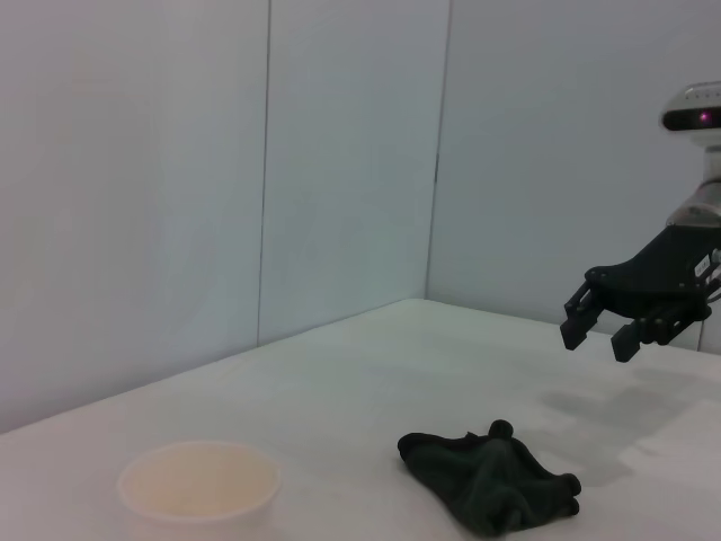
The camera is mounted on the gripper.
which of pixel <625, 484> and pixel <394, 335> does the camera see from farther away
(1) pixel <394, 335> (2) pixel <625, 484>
(1) pixel <394, 335>
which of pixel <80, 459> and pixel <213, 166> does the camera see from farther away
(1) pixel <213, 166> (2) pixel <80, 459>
(1) pixel <213, 166>
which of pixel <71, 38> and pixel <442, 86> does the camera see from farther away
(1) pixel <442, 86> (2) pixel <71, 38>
(1) pixel <442, 86>
